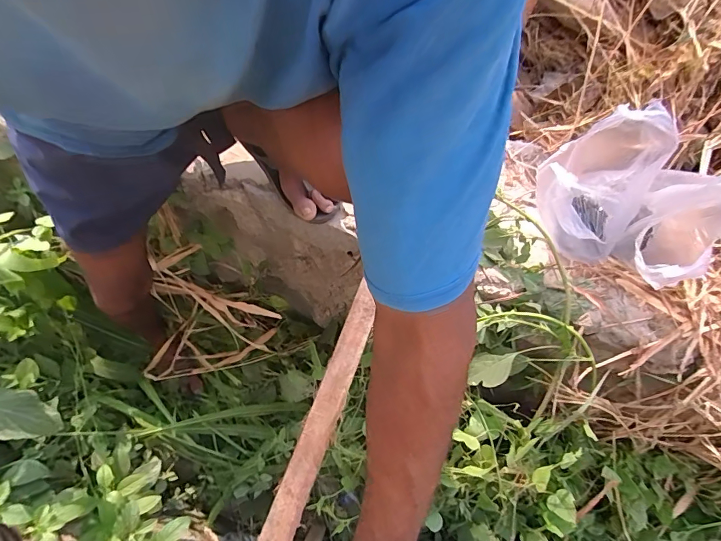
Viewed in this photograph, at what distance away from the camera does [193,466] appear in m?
0.989

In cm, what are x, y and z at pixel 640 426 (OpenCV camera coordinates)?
(49.6, 27.7, 70.2)

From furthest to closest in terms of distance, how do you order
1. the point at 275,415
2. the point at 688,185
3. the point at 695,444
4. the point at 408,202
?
the point at 275,415, the point at 695,444, the point at 688,185, the point at 408,202

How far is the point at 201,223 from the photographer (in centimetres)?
80.9

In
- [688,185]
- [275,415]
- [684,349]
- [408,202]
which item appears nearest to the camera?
[408,202]

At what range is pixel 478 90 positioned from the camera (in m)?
0.198

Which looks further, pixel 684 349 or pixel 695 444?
pixel 695 444

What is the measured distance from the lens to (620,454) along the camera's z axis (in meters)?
0.788

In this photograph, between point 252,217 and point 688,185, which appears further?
point 252,217

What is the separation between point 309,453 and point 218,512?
65.7 cm

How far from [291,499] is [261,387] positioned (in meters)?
0.604

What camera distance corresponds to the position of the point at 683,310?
0.658 meters

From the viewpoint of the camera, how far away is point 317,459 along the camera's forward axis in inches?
19.86

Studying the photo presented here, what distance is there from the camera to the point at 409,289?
0.242 m

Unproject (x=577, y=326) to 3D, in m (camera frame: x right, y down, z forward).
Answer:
(0.348, 0.092, 0.647)

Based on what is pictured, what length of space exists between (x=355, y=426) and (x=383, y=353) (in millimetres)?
532

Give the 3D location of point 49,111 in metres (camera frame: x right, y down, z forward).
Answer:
(-0.232, -0.117, 0.321)

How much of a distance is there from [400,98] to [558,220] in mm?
494

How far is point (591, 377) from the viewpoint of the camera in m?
0.698

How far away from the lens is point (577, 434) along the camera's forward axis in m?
0.743

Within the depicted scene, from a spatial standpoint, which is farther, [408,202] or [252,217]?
[252,217]

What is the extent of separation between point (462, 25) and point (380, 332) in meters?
0.203

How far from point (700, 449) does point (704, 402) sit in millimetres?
122
